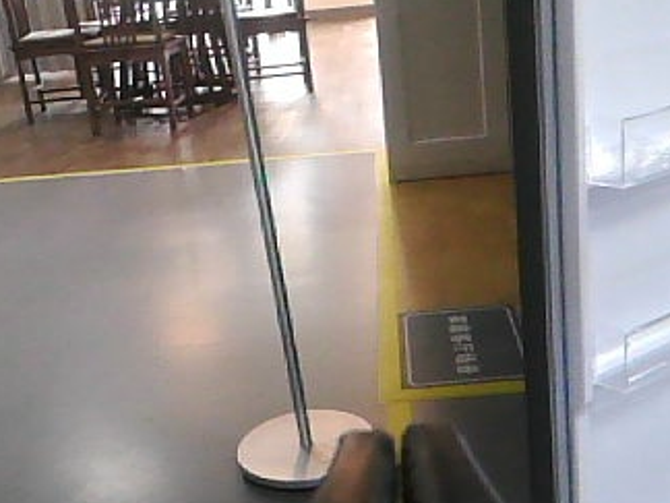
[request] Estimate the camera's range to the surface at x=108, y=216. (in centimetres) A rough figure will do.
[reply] 401 centimetres.
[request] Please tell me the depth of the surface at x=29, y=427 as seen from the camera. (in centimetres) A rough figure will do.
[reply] 233 centimetres.
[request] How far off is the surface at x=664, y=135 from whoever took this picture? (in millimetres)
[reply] 1243 millimetres.
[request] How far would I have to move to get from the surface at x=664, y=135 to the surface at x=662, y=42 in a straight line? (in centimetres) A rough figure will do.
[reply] 13 centimetres.
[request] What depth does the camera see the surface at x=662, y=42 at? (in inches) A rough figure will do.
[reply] 50 inches.
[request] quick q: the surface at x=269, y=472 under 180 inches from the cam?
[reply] Yes.
